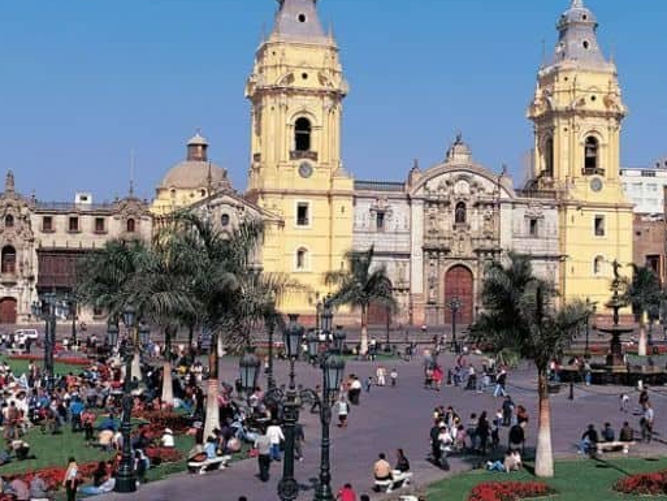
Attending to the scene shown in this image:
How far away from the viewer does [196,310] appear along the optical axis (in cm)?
2990

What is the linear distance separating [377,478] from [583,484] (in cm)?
429

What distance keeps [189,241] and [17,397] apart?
23.8 ft

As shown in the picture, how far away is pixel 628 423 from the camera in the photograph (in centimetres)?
3277

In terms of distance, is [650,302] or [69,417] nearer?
[69,417]

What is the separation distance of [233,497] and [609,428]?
1057cm

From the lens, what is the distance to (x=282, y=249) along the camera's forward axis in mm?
78644

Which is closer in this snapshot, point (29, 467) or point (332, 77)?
point (29, 467)

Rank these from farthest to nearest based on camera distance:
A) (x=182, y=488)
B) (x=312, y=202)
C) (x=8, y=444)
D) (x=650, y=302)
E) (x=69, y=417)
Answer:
(x=312, y=202)
(x=650, y=302)
(x=69, y=417)
(x=8, y=444)
(x=182, y=488)

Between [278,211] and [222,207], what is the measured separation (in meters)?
3.88

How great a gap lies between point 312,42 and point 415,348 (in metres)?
25.4

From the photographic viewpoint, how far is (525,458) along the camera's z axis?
27.5m

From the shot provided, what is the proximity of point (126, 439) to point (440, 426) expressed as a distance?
784 cm

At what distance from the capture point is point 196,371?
4583cm

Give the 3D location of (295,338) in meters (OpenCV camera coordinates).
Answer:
(-0.70, 1.65, 21.64)

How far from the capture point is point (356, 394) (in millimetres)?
39512

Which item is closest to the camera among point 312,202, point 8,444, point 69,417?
point 8,444

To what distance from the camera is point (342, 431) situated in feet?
106

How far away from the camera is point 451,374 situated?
4652 cm

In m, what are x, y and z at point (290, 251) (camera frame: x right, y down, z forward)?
(-2.91, 0.09, 79.00)

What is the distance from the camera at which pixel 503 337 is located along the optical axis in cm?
2478

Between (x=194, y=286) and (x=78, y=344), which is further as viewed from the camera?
(x=78, y=344)

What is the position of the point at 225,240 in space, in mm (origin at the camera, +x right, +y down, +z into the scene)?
(-2849, -275, 30744)
